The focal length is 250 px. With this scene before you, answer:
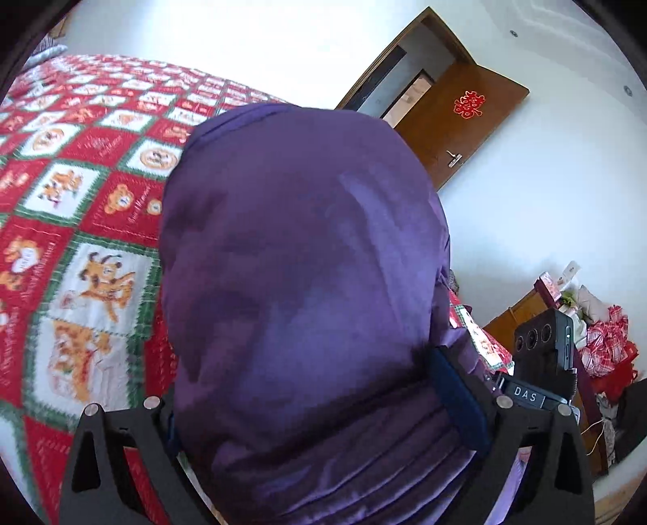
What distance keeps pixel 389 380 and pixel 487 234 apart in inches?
76.04

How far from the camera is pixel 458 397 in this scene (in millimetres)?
76

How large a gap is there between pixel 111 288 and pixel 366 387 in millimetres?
176

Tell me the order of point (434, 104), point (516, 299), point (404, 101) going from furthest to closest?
point (404, 101) > point (434, 104) > point (516, 299)

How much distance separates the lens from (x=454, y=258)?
179.4 centimetres

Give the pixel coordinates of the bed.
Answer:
(81, 210)

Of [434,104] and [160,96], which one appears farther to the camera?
[434,104]

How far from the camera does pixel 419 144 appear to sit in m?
2.04

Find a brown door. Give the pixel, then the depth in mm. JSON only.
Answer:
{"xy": [457, 129], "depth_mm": 1694}

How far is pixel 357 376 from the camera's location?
0.08 m

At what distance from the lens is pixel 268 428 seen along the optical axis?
7.1 centimetres

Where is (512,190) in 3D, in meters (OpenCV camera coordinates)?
(1.395, -0.655, 1.393)

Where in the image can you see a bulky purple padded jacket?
[299, 259]

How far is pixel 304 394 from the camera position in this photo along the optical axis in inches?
2.97

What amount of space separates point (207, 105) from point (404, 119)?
246.6cm

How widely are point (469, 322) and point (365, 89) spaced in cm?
397.2

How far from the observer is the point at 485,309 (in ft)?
4.98

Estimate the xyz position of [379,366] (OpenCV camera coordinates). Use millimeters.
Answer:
(20, 33, 87)

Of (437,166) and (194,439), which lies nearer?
(194,439)

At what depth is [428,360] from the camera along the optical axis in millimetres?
102
